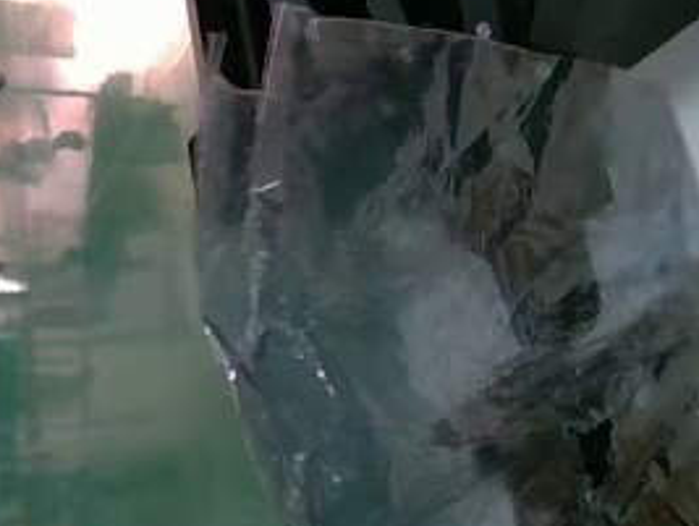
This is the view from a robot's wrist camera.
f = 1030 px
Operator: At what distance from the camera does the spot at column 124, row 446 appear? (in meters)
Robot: about 3.572 meters
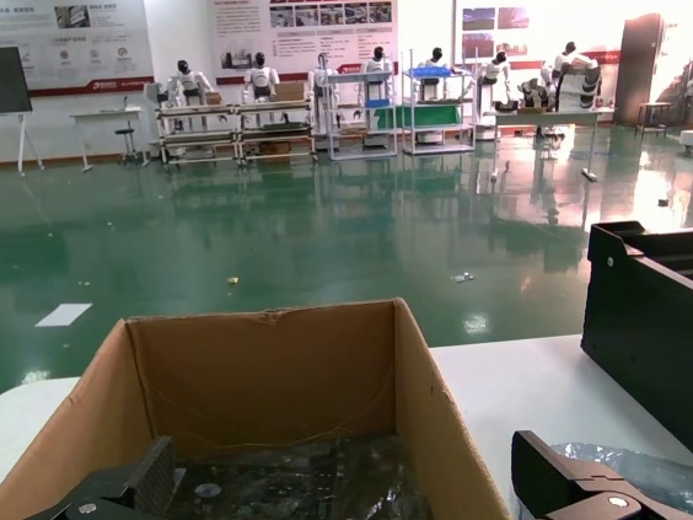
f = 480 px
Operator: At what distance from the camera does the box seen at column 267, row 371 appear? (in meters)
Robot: about 0.423 meters
